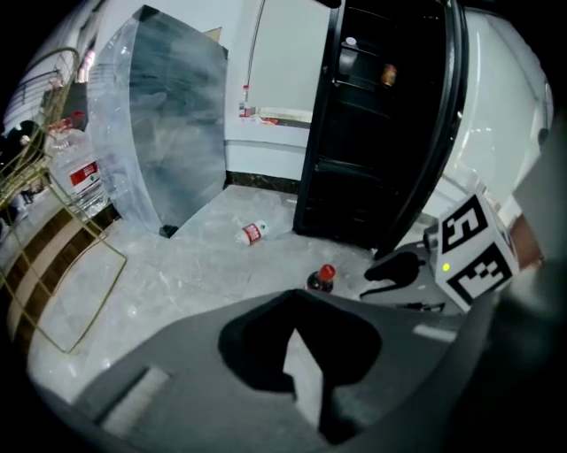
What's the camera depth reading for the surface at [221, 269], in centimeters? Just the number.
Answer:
38.1
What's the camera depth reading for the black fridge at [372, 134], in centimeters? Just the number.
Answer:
47.7
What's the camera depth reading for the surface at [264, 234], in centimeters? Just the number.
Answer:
48.8
